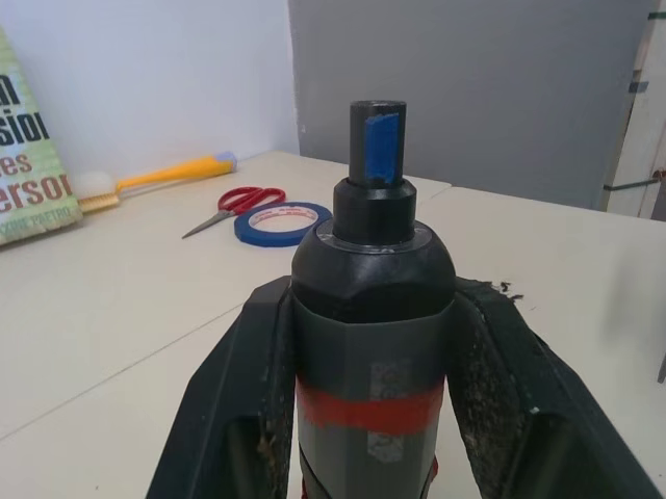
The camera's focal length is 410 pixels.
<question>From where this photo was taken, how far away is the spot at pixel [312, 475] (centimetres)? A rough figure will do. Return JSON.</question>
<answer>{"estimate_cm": 9}</answer>
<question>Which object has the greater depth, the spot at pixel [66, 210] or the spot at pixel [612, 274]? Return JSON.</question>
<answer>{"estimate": "spot at pixel [66, 210]"}</answer>
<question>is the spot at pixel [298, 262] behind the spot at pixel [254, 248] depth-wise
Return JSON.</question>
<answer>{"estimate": false}</answer>
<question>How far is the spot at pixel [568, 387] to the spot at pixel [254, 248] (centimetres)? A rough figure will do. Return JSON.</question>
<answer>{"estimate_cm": 36}</answer>
